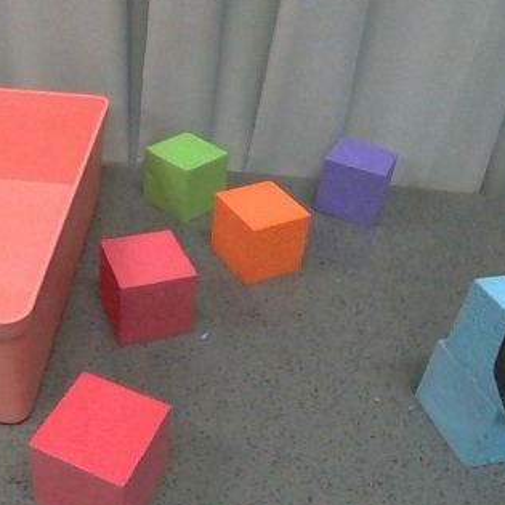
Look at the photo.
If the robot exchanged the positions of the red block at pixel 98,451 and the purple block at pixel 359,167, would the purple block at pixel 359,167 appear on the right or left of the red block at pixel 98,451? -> left
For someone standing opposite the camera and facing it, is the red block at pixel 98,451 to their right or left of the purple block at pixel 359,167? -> right
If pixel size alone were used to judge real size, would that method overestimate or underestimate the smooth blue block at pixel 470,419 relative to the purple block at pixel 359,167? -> overestimate
